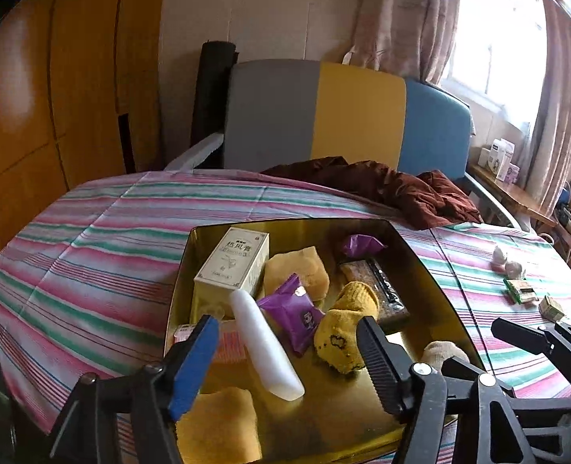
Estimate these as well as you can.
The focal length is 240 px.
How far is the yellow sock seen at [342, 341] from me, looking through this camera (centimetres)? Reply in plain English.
The estimated depth of the yellow sock seen at [342, 341] from the camera is 17.8 cm.

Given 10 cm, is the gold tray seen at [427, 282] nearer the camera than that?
no

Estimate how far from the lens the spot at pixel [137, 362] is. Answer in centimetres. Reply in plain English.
The spot at pixel [137, 362] is at a depth of 18.9 cm.

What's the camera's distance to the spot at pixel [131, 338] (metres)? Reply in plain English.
The spot at pixel [131, 338] lies at roughly 0.210 m from the camera.

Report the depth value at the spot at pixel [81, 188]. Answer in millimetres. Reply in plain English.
From the viewpoint of this photo, the spot at pixel [81, 188] is 524 mm away.

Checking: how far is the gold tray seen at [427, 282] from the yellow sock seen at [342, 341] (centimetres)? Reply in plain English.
The Euclidean distance from the gold tray seen at [427, 282] to the yellow sock seen at [342, 341] measures 14.4 cm.

